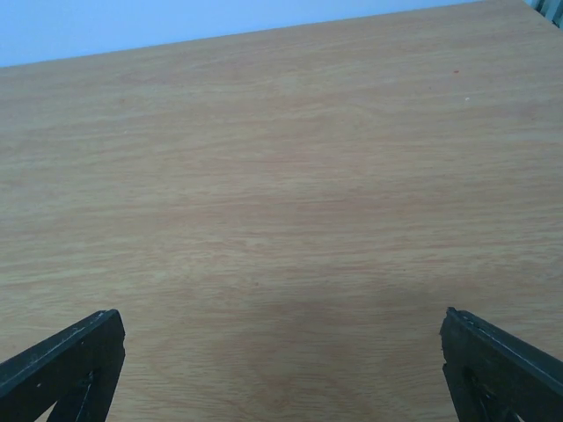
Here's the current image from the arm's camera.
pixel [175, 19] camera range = 39.2 cm
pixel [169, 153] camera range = 26.5 cm
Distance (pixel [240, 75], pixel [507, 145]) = 23.3 cm
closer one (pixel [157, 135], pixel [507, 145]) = pixel [507, 145]
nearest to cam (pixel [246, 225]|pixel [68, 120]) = pixel [246, 225]
